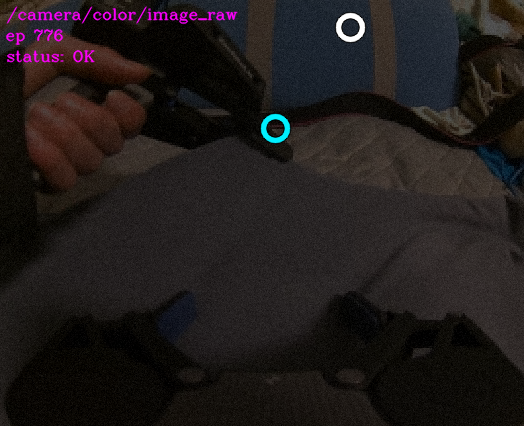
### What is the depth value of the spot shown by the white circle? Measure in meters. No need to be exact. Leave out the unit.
0.37

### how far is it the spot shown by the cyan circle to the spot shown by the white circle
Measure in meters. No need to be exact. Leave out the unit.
0.24

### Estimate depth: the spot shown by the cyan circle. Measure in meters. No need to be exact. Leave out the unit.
0.39

